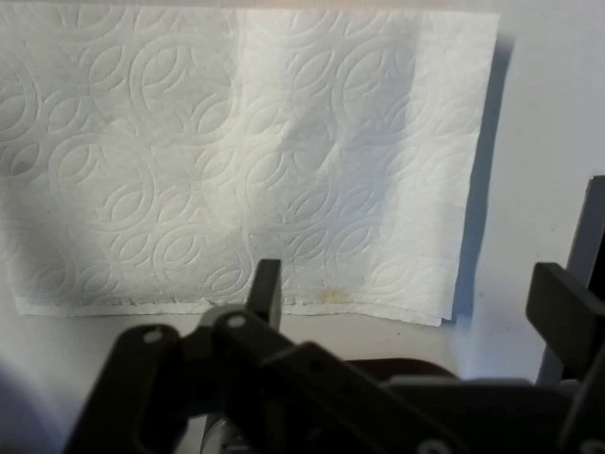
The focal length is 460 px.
State how much farther from the camera the embossed tissue at pixel (214,157) is than the spot at (119,351). (Unit: meters) -> Roughly 0.162 metres.
The spot at (341,424) or the spot at (379,118), farther from camera? -> It would be the spot at (379,118).
Give the depth of the spot at (602,215) relative to the camera. (Unit: meters) -> The depth is 0.280 metres.
If you measured straight from the embossed tissue at pixel (214,157) to the spot at (459,76) with a ruler, what would you get? (Unit: meters) -> ~0.140 metres
Checking: how far is the spot at (379,118) from the spot at (79,270)? (Unit: meters) -> They're about 0.207 metres apart.
From the camera's point of view, which is nearer: the spot at (459,76) or the spot at (79,270)? -> I'd say the spot at (459,76).
How far is the spot at (345,60) from where the picture was taken? (Unit: meters) -> Maybe 0.239 metres.
Now find how far the spot at (341,424) is from the spot at (345,60). (Unit: meters) -> About 0.202 metres.
